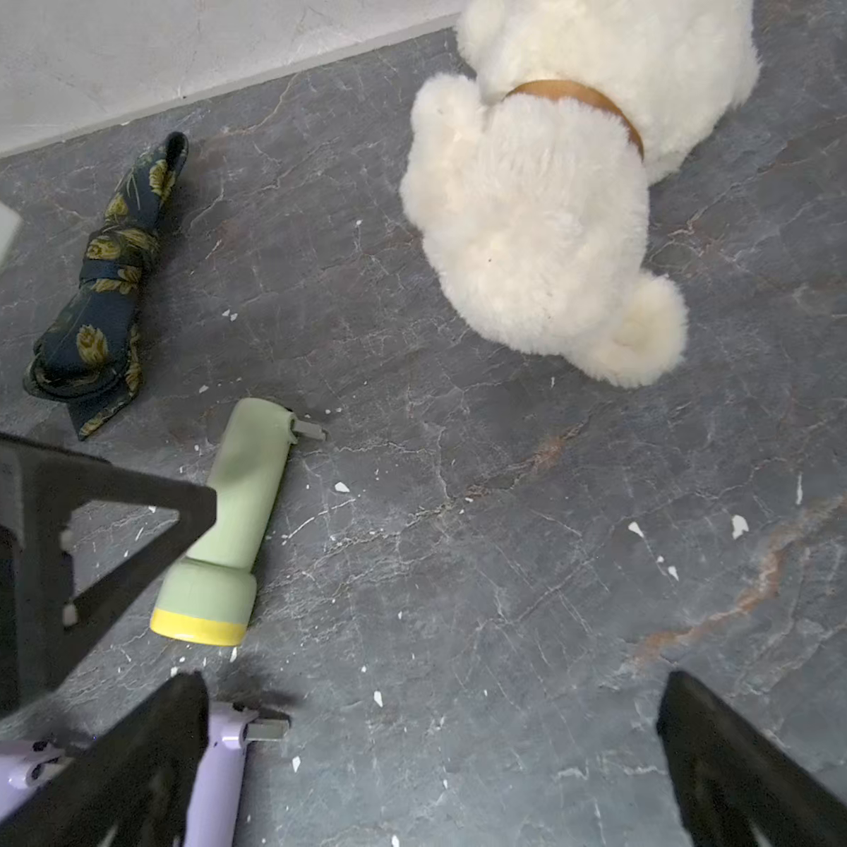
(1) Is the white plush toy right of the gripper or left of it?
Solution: Right
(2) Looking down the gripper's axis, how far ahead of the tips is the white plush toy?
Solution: 153mm
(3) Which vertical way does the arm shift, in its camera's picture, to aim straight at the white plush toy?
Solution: Up
